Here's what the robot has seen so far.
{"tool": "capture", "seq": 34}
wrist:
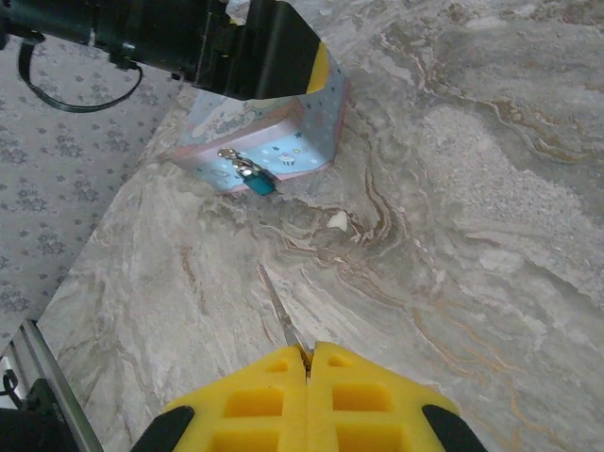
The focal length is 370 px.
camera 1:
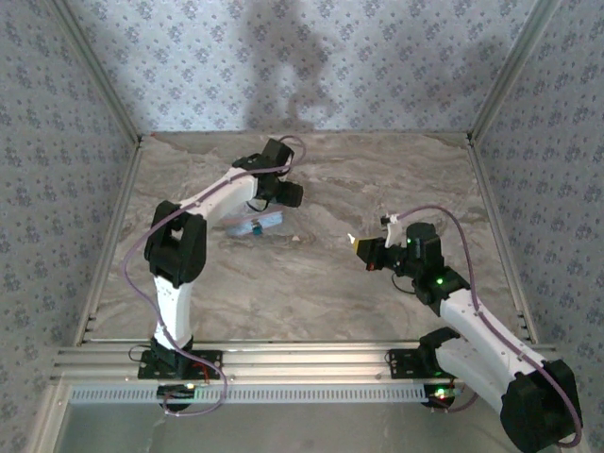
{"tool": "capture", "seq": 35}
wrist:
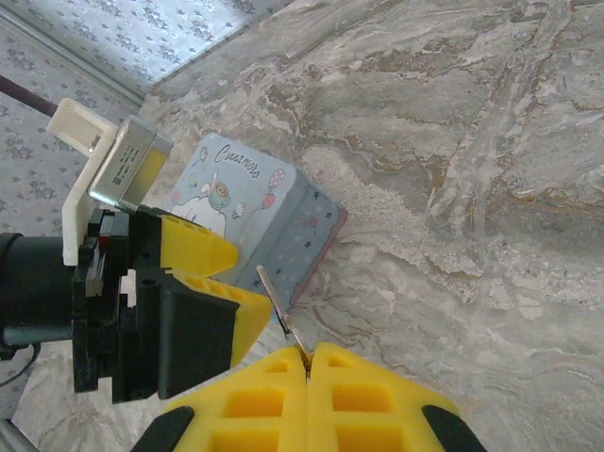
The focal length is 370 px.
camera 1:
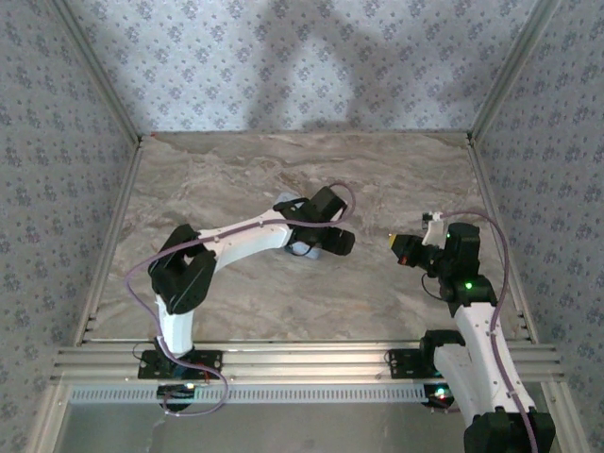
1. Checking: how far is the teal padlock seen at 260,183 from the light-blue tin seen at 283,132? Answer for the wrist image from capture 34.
They're about 8 centimetres apart.
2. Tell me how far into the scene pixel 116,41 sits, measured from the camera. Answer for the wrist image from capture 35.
It's about 72 centimetres away.
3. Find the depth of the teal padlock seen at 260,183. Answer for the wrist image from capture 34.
That's 39 centimetres.
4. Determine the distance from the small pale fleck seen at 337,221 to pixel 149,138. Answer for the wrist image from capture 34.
Roughly 59 centimetres in a straight line.
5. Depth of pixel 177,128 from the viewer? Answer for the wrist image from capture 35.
The camera is 66 centimetres from pixel 177,128.
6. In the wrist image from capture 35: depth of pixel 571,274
It's roughly 21 centimetres from the lens.
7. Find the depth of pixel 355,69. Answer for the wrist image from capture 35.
That's 40 centimetres.
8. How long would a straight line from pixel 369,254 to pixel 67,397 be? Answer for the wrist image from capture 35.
About 52 centimetres, straight-line.
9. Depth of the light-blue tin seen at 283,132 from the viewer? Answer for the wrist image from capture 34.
The light-blue tin seen at 283,132 sits about 32 centimetres away.
